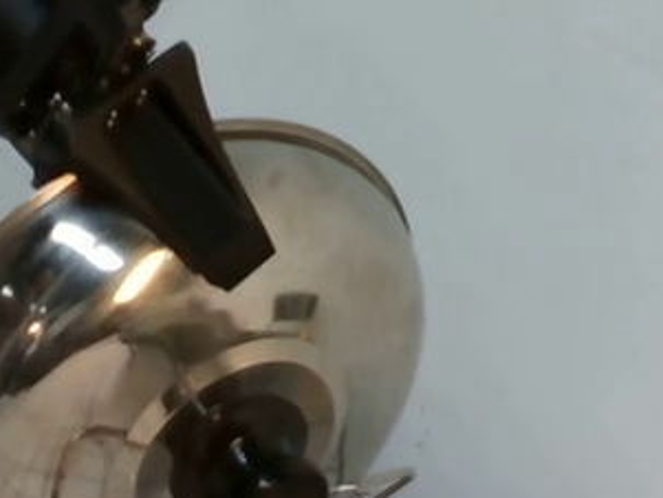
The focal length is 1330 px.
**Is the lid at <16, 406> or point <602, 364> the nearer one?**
It's the lid at <16, 406>.

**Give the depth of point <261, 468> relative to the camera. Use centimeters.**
About 43.0 centimeters.

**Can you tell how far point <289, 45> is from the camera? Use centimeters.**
Approximately 80.4 centimeters.

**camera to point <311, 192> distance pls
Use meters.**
It's 0.437 meters away.

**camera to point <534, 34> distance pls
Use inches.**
I'd estimate 26.6 inches.

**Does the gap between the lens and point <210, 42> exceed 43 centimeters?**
yes

